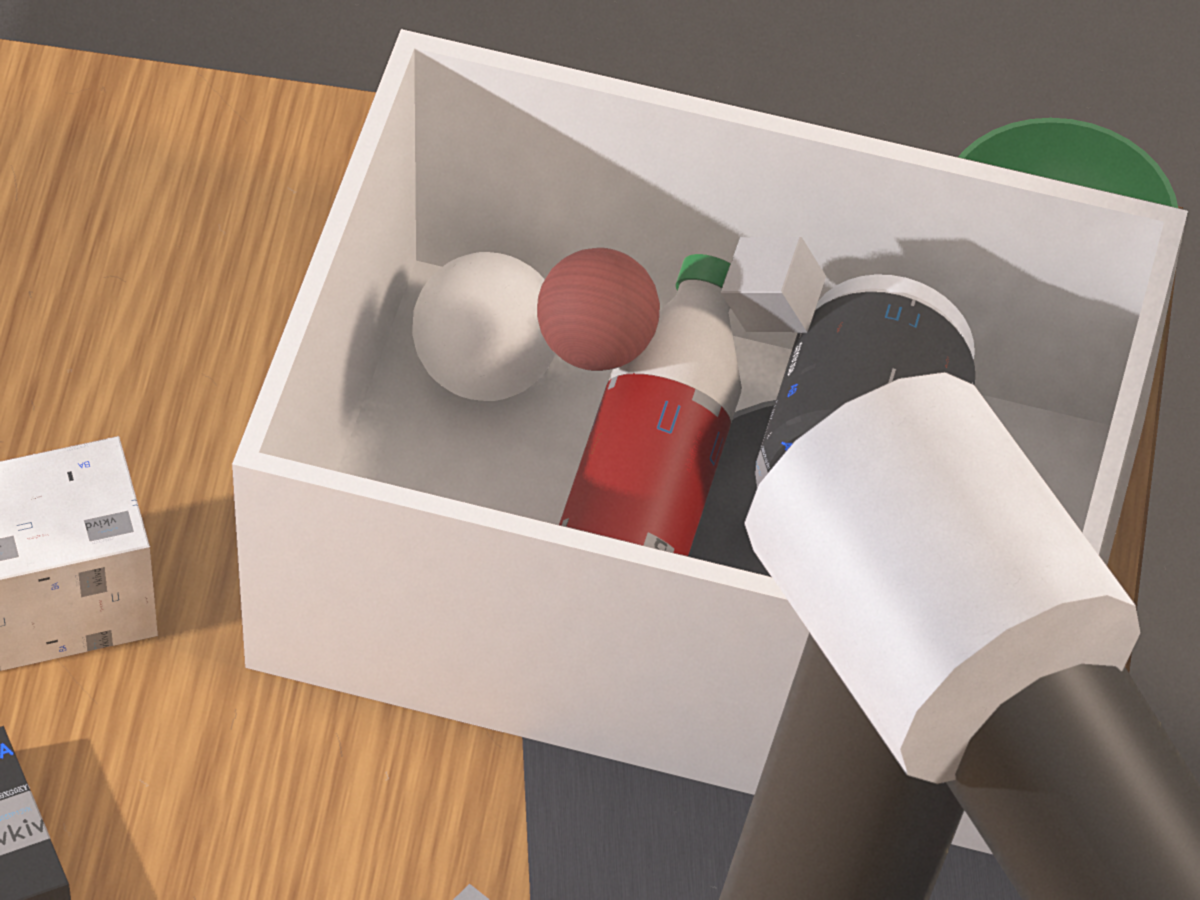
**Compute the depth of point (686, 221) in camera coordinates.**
7.7 ft.

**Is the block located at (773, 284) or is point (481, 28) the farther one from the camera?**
Point (481, 28).

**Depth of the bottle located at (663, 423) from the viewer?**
7.3 ft.

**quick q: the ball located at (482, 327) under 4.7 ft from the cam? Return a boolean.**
False

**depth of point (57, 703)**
7.5 ft.

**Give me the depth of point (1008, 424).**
7.8 ft.

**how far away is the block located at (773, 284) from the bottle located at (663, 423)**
0.3 ft.

